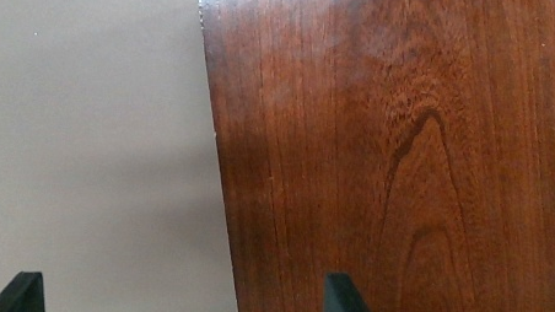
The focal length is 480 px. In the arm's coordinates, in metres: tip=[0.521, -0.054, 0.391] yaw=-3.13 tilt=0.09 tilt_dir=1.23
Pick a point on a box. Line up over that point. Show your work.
Box: at (394, 156)
Going straight down, the gripper lands at: (216, 104)
Error right in the image ~ 0.137 m
Error up in the image ~ -0.006 m
Image right, in the arm's axes = (cos(yaw), sin(yaw)) = (cos(-3.13), sin(-3.13)) = (-1.000, -0.012)
Image up, in the arm's axes = (-sin(yaw), cos(yaw)) = (0.012, -1.000)
Move = error right * image right + error up * image up = 0.137 * (-1.000, -0.012) + (-0.006) * (0.012, -1.000) = (-0.137, 0.004) m
Target = tip + move = (0.521, -0.054) + (-0.137, 0.004) = (0.384, -0.050) m
Distance to move = sqrt((-0.137)**2 + 0.004**2) = 0.137 m
Lined up to begin with (within 0.02 m)? 0.137 >= 0.02, so no
